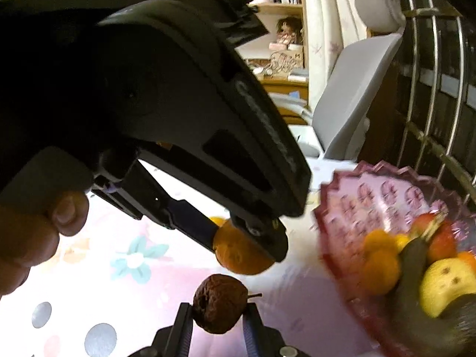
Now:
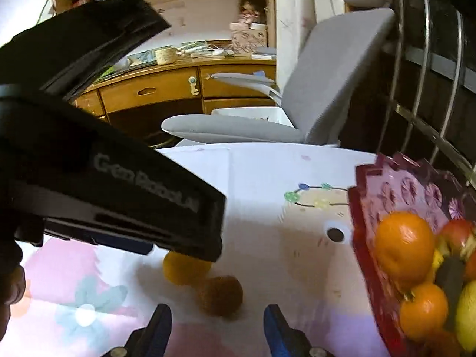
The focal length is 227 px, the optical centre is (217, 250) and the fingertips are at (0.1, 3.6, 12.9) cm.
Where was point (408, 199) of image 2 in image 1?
[388, 199]
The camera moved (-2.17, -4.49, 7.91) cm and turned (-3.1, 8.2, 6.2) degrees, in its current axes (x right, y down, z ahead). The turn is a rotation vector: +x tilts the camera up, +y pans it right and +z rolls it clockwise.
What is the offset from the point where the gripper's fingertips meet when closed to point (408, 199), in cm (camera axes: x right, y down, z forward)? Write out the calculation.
In image 1: (388, 199)
Lens distortion: too large to triangulate
Depth ≈ 16.4 cm
Right of the camera ≈ 19.2 cm
Down from the camera ≈ -5.1 cm
Offset = (right, down, depth) - fingertips = (19.2, -5.1, 16.4) - (0.1, 3.6, 12.9) = (19.1, -8.7, 3.5) cm
Between the fingers? no
